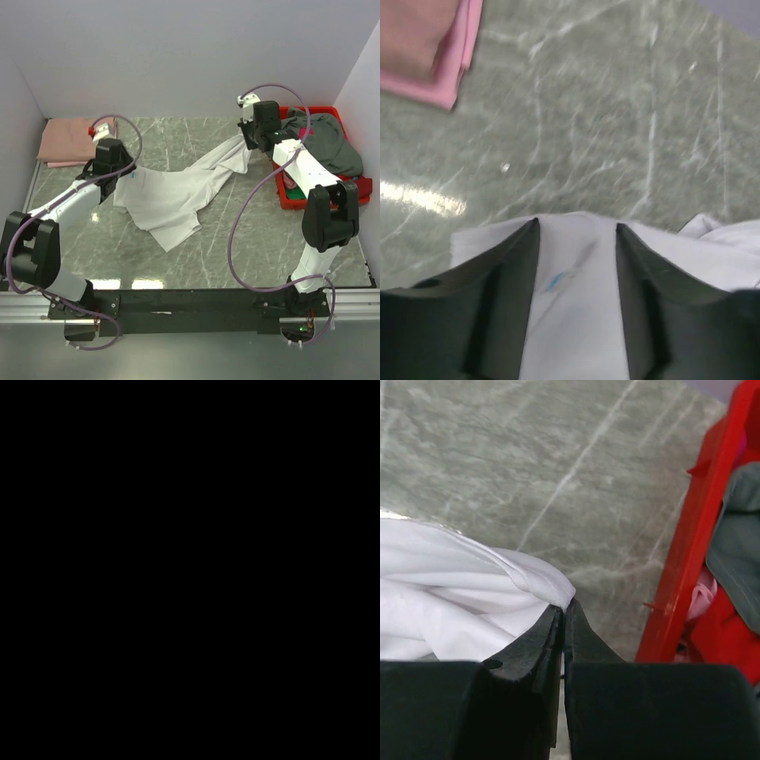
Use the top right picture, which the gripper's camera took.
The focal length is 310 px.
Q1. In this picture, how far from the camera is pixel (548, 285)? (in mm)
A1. Roughly 260 mm.

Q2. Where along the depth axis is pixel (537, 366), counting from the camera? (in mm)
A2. 250 mm.

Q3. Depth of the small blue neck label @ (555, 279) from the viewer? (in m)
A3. The camera is 0.263 m from the small blue neck label @ (555, 279).

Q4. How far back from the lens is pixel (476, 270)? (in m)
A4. 0.088 m from the camera.

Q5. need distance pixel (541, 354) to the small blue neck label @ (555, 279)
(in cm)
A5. Close to 6.0 cm.

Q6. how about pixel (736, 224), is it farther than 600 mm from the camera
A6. no

